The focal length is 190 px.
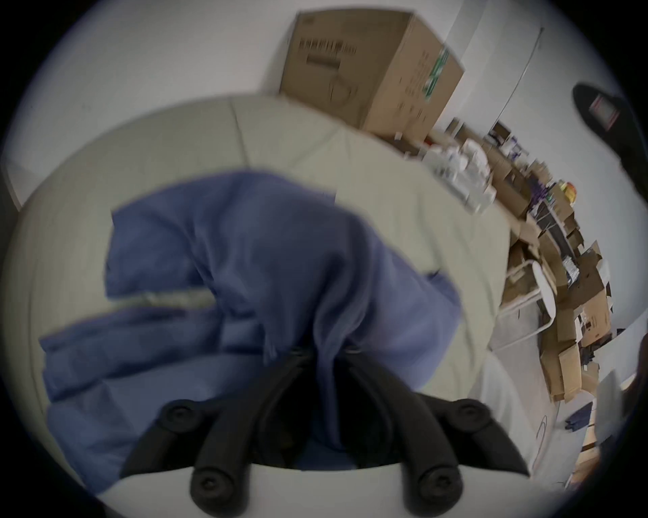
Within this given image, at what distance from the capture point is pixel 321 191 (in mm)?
283

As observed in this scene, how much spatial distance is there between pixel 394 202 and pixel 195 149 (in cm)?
39.7

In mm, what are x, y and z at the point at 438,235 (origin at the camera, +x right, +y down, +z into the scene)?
(209, -45, 311)

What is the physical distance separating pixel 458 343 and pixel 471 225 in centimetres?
34.4

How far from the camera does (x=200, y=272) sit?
0.158 m

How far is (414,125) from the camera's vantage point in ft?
2.111

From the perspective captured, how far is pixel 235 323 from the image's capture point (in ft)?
0.476

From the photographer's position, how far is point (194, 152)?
271 millimetres

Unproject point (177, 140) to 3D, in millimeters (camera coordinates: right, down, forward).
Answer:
(-325, -265, 287)

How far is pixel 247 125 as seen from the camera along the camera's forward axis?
376mm

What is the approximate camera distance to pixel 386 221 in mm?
287

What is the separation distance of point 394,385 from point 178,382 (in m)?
0.158

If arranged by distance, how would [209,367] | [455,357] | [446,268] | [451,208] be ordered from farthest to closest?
[451,208], [446,268], [455,357], [209,367]

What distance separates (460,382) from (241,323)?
259mm

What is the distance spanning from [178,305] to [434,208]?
1.520ft

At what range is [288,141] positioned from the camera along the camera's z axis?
36.0 cm

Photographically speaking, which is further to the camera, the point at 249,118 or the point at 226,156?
the point at 249,118

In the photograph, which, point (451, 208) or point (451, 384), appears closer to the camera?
point (451, 384)

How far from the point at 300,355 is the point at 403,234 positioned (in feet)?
0.828

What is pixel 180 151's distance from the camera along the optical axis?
26.6 cm

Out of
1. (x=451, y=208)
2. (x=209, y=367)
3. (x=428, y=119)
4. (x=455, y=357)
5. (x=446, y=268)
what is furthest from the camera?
(x=428, y=119)

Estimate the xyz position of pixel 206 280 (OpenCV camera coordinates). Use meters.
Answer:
(-0.109, 0.019, 0.157)

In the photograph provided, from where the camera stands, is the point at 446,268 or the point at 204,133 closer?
the point at 446,268
